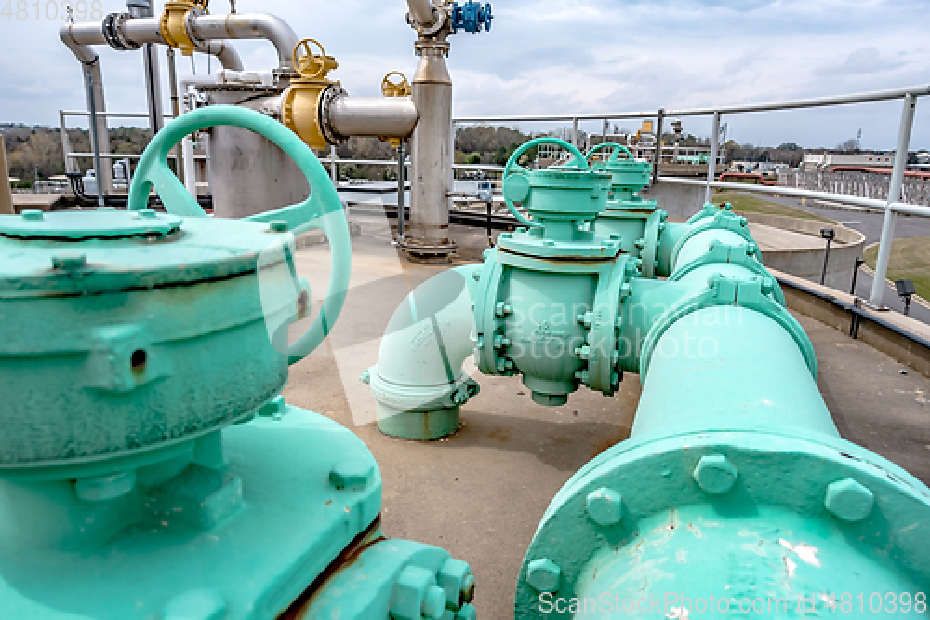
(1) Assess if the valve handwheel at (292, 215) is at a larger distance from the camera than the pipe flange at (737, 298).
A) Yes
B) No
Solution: B)
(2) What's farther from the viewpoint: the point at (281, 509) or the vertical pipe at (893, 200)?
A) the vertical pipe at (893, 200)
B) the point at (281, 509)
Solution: A)
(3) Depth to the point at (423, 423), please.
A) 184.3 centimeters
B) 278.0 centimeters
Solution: B)
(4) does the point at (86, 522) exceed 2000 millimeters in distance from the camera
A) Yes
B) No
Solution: B)
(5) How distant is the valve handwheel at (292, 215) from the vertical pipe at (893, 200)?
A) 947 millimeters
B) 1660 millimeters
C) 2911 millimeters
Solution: C)
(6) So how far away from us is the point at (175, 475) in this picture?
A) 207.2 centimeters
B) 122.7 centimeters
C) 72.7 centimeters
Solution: B)
